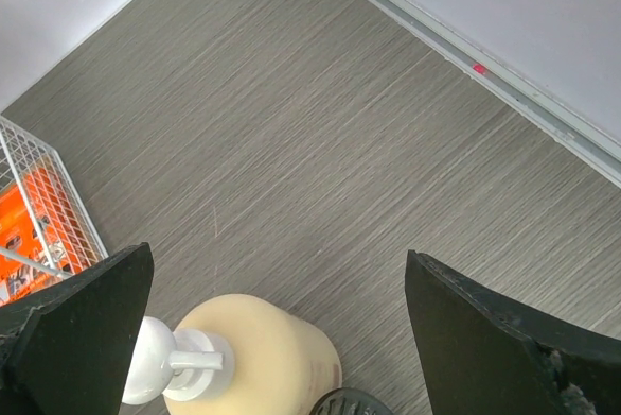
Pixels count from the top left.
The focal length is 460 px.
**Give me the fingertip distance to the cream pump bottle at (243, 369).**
84 mm from the fingertips.

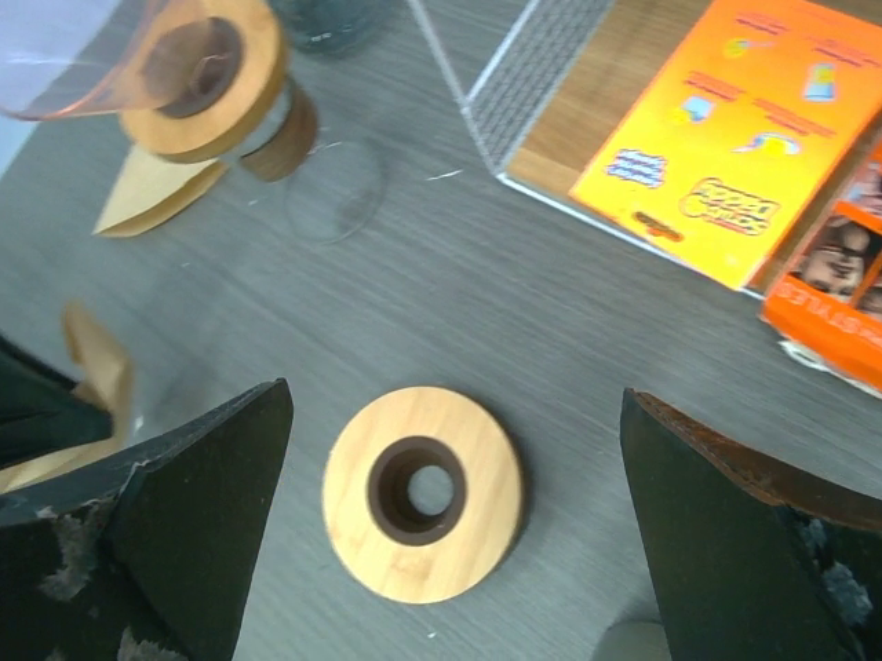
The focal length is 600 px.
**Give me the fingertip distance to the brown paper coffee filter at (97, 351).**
304 mm from the fingertips.

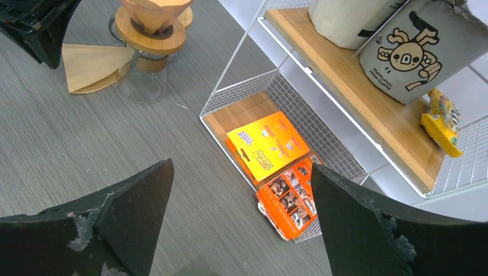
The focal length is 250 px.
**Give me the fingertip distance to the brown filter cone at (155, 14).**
236 mm from the fingertips.

